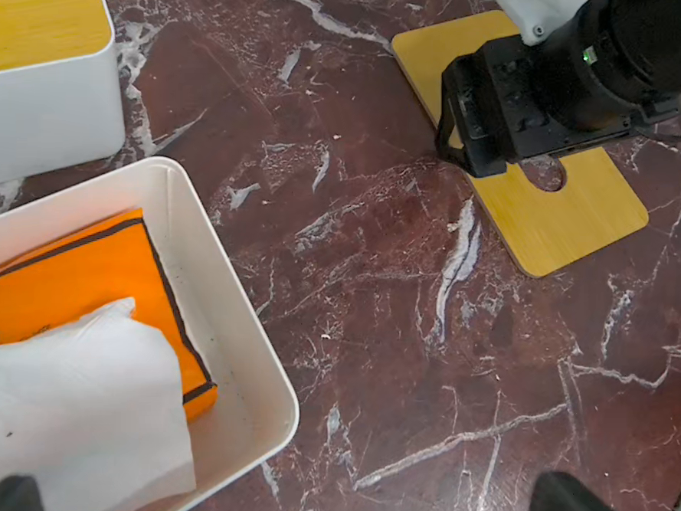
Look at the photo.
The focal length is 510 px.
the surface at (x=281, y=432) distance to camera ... 21.1 cm
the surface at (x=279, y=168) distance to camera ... 34.8 cm
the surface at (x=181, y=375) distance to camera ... 21.3 cm
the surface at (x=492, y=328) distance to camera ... 35.1 cm
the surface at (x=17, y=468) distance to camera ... 17.8 cm
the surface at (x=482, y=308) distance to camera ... 35.5 cm
